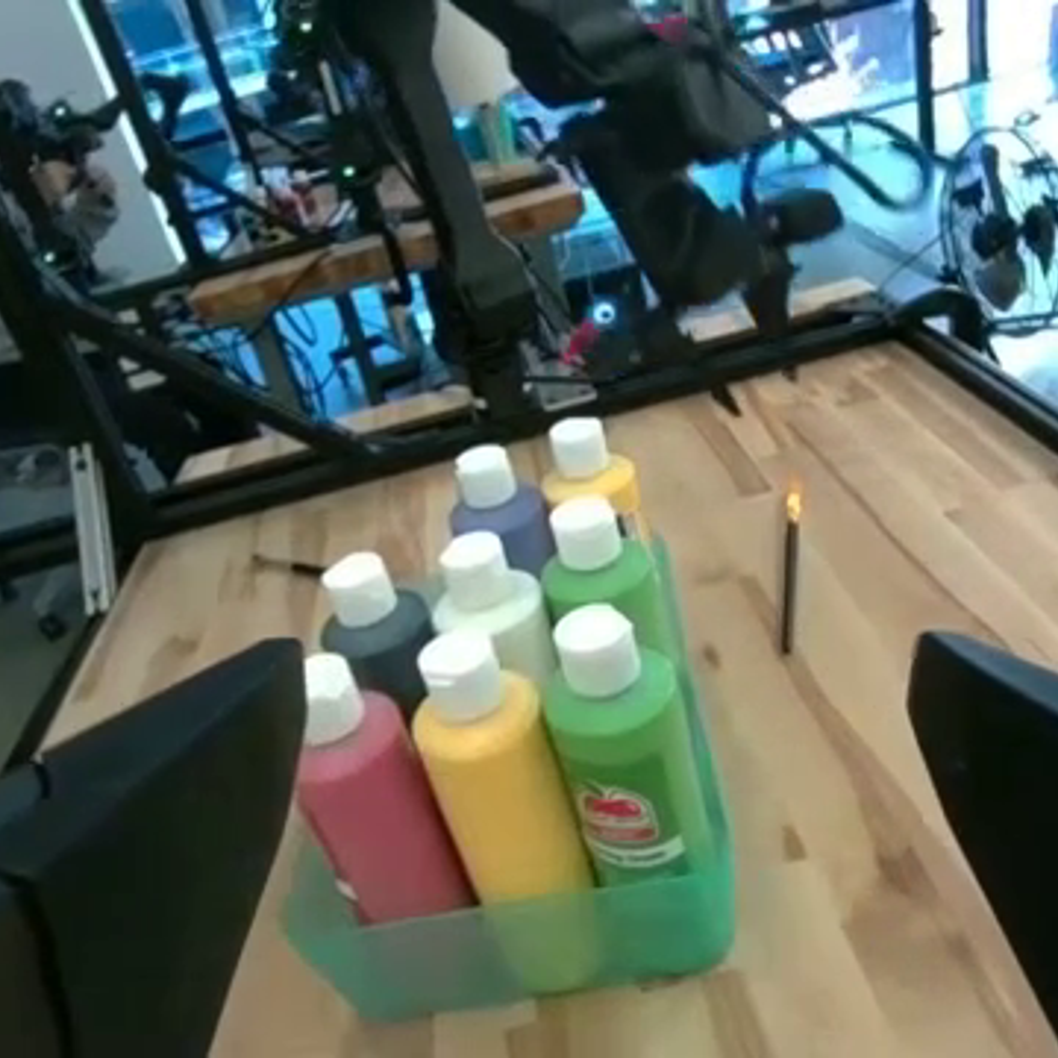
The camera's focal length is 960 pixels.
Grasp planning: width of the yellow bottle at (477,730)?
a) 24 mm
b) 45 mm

b) 45 mm

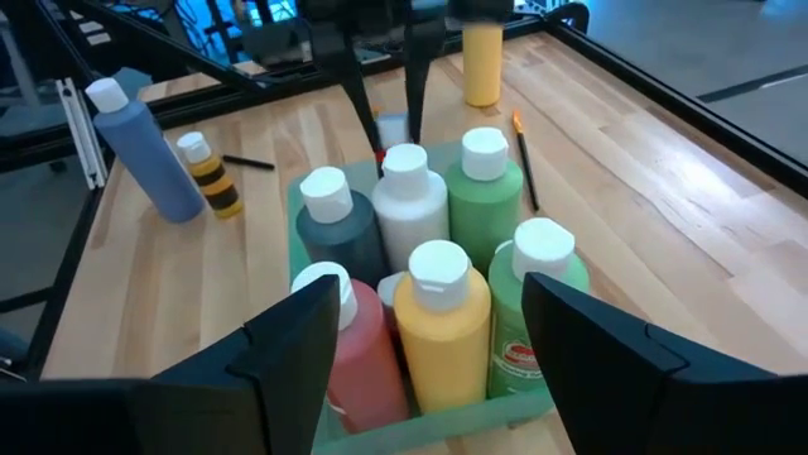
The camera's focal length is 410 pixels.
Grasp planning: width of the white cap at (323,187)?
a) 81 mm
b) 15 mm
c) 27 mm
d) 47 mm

c) 27 mm

